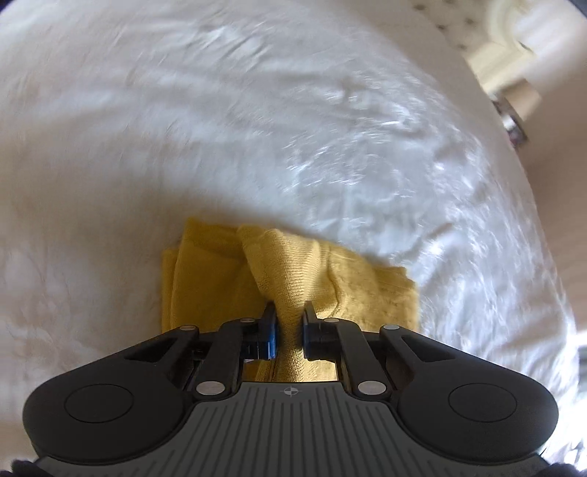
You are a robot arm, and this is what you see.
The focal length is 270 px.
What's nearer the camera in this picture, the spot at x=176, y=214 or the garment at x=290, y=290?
The garment at x=290, y=290
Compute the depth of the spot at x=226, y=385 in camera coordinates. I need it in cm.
6.2 centimeters
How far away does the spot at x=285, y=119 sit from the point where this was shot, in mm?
268 millimeters
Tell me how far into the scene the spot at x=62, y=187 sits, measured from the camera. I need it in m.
0.144 meters
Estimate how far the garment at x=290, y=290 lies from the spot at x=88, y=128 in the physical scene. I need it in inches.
8.1 inches
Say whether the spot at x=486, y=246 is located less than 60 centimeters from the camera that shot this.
Yes
